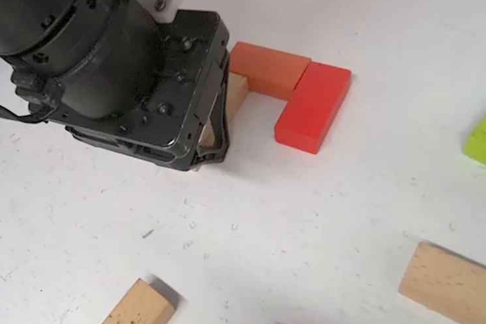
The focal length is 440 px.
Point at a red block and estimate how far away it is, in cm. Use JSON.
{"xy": [322, 88], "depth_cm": 29.7}
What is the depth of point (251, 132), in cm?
31.0
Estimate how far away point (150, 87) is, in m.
0.209
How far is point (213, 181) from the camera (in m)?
0.297
